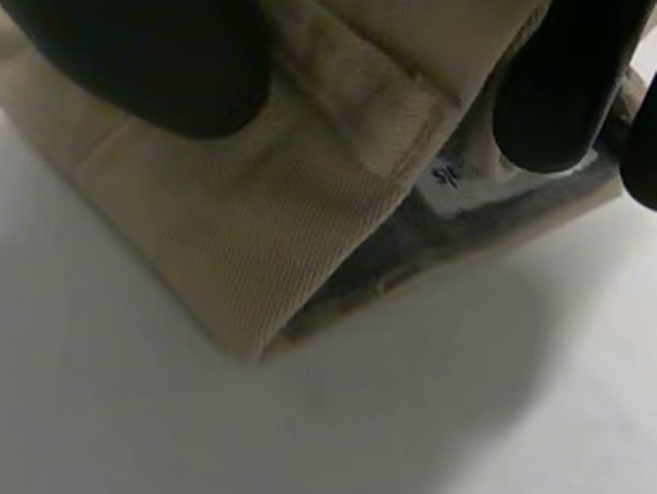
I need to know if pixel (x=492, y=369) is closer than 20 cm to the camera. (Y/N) N.
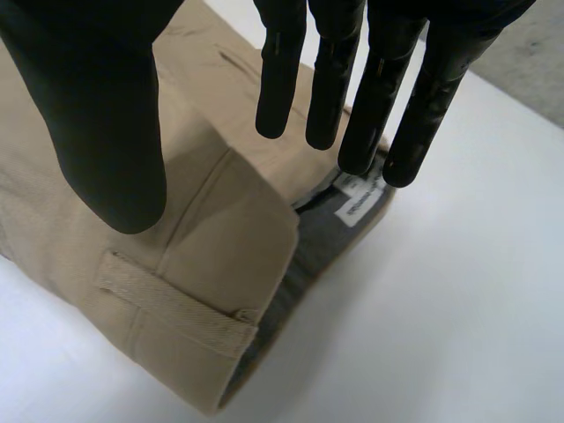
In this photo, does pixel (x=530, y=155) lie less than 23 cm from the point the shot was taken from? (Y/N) N.
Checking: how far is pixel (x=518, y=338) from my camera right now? About 34.3 cm.
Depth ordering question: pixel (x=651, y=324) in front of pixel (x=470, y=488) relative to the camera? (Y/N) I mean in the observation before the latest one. N.
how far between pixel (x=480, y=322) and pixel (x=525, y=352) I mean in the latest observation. Close to 4.8 cm.
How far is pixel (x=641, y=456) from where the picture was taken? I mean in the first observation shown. Depth: 28.1 cm.
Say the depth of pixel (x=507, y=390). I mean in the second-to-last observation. The camera is 27.6 cm from pixel (x=507, y=390).
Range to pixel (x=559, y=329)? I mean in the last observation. That's 35.6 cm.
